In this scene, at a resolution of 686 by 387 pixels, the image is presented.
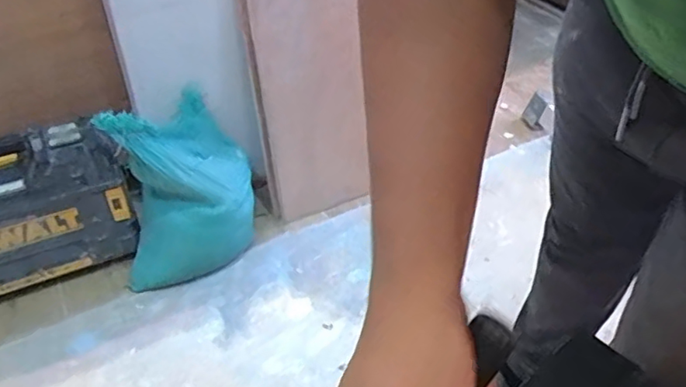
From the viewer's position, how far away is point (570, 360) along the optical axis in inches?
17.53

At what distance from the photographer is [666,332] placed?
48.5 centimetres

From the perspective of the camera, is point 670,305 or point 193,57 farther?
point 193,57

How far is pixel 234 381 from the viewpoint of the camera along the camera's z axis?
1.035 metres

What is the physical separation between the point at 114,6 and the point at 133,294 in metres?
0.567

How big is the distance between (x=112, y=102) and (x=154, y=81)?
33.4cm

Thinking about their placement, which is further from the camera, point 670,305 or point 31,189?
point 31,189

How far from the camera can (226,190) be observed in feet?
3.833

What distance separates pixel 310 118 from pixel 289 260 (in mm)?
315

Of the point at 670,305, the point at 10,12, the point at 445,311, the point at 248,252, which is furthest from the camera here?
the point at 248,252

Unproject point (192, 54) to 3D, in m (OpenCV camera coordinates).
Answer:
(-0.302, -0.277, 1.130)

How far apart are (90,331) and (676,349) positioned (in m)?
1.015

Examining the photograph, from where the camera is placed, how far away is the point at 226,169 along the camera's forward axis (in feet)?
3.876

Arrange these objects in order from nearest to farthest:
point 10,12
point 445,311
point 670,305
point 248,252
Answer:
1. point 445,311
2. point 670,305
3. point 10,12
4. point 248,252

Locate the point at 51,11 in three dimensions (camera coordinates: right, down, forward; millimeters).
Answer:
(-554, -346, 1073)

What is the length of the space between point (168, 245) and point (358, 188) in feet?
1.513

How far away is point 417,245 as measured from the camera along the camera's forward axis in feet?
0.970

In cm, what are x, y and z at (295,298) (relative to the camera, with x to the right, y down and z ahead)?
(-10.0, 21.9, 118.6)

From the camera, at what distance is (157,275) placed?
116.2 cm

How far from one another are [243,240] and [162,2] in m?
0.509

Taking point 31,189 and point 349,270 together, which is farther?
point 349,270

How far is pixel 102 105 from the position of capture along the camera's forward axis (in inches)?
53.00

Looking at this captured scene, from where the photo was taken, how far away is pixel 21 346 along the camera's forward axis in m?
1.099
